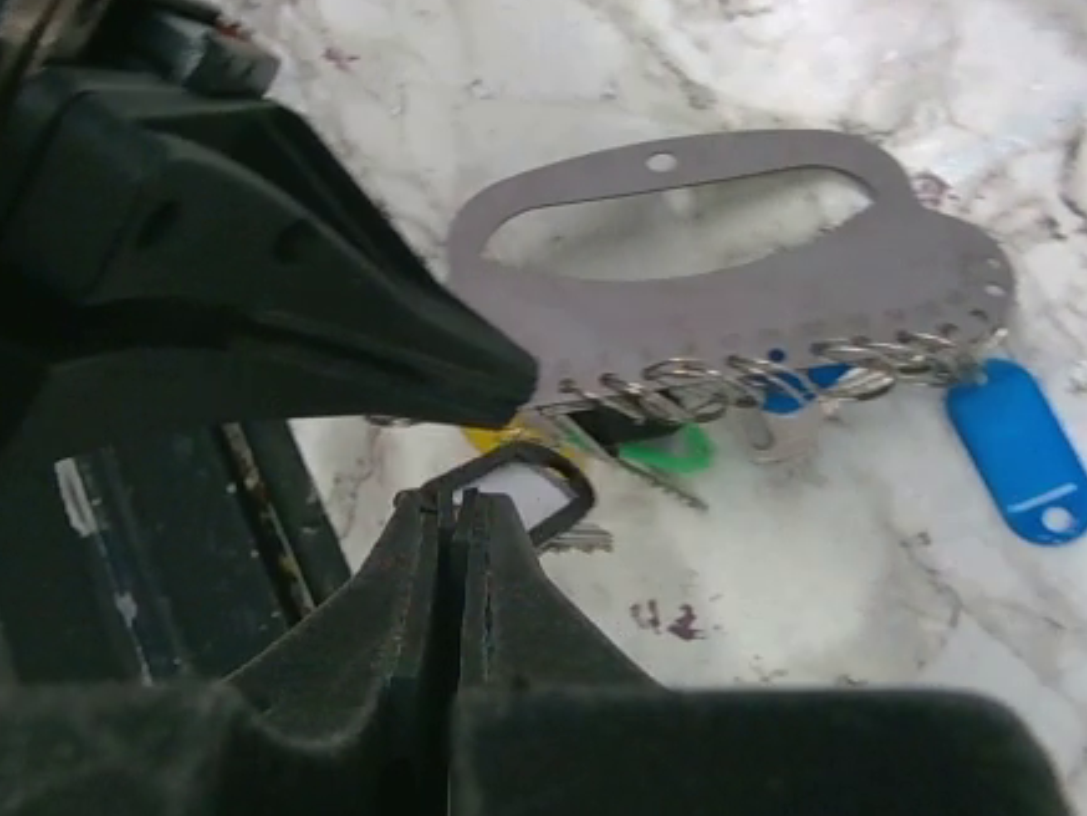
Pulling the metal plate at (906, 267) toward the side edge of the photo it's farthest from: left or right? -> left
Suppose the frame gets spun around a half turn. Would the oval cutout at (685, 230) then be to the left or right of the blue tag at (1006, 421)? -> right
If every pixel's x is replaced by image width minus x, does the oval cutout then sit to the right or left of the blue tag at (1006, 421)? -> right
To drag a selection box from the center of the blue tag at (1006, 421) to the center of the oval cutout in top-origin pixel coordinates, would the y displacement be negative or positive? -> negative
